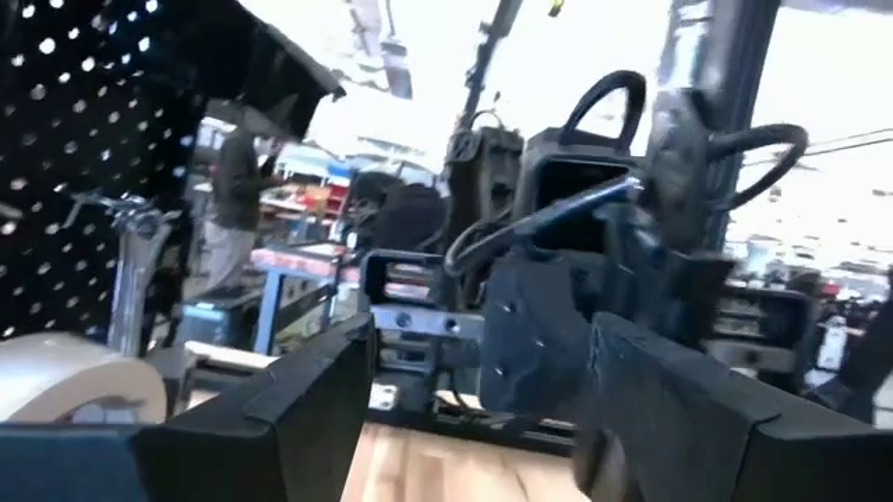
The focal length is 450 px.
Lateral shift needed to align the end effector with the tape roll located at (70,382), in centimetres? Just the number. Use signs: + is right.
-16.2
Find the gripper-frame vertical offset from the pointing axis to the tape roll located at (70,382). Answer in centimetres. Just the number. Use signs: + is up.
-5.4
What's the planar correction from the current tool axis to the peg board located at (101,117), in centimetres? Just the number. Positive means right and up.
(-23.2, 4.0)
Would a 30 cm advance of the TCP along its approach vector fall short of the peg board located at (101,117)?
no
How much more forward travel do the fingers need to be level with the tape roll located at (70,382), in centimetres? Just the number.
5.3
